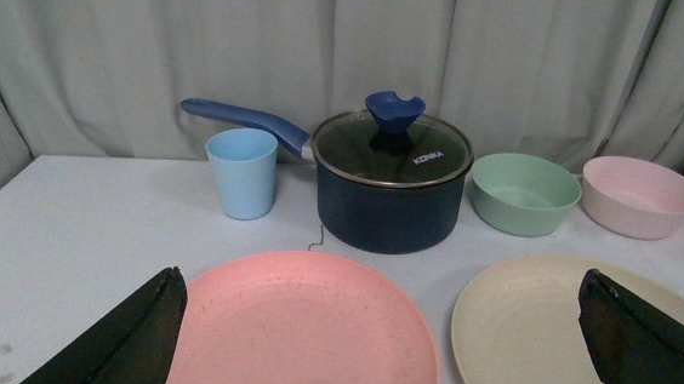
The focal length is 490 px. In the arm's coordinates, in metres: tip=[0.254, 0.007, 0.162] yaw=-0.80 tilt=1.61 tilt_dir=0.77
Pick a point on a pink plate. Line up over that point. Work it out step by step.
Pink plate: pixel (306, 350)
Where the gripper would land: below the picture
Error right in the picture ≈ -0.017 m
Error up in the picture ≈ 0.202 m
Picture right, in the arm's axes = (cos(yaw), sin(yaw)) = (cos(-0.80), sin(-0.80)) = (0.697, -0.717)
Picture up, in the arm's axes = (-sin(yaw), cos(yaw)) = (0.717, 0.697)
Move = error right × picture right + error up × picture up = -0.017 × (0.697, -0.717) + 0.202 × (0.717, 0.697) = (0.133, 0.153) m
Target = tip + move = (0.254, 0.007) + (0.133, 0.153) = (0.387, 0.160) m
Distance to move = √(0.133² + 0.153²) = 0.203 m
Lined up before moving (within 0.02 m)? 0.203 ≥ 0.02, so no
